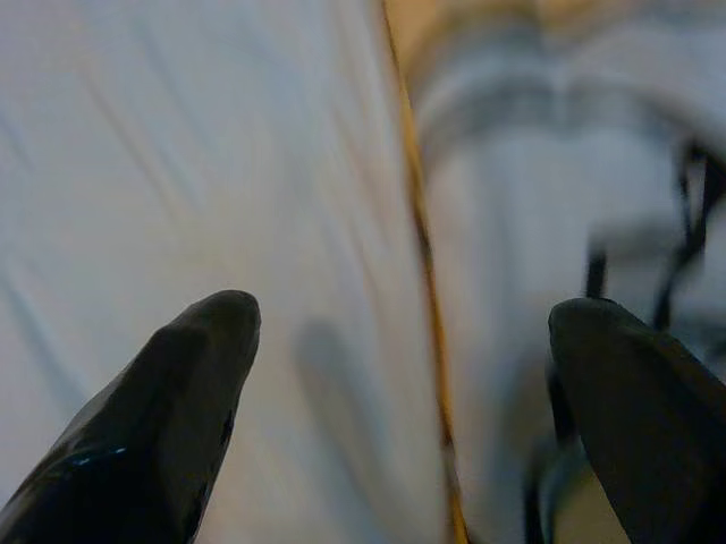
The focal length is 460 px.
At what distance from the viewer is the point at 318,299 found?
0.130 m

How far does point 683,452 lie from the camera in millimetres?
62

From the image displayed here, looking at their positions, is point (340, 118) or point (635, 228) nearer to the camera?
point (635, 228)

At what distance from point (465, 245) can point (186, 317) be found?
0.218ft

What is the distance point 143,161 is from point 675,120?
0.158 meters

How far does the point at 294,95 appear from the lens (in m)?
0.151

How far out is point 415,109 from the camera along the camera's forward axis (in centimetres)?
12.7

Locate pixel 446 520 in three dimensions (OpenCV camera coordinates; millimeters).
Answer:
(20, 62, 116)

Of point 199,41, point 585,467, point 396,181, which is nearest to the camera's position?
point 585,467

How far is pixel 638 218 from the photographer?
110 mm

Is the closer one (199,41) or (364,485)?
(364,485)

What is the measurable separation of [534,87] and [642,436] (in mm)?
87

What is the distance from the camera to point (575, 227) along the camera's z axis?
111mm

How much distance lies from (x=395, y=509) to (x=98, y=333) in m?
0.099

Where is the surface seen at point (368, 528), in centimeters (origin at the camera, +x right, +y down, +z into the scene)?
(0.0, 6.7, 12.1)

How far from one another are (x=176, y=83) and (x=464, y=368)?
0.467ft

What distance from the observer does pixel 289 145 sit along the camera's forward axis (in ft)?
0.475

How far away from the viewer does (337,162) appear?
0.139 meters

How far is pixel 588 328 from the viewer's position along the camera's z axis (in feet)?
0.286

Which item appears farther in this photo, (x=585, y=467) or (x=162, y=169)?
(x=162, y=169)

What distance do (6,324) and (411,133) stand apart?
13.9 centimetres

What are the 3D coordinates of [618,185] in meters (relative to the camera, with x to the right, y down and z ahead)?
(0.061, -0.022, 0.111)

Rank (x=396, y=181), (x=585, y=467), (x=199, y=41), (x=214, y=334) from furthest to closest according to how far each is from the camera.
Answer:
(x=199, y=41)
(x=396, y=181)
(x=585, y=467)
(x=214, y=334)
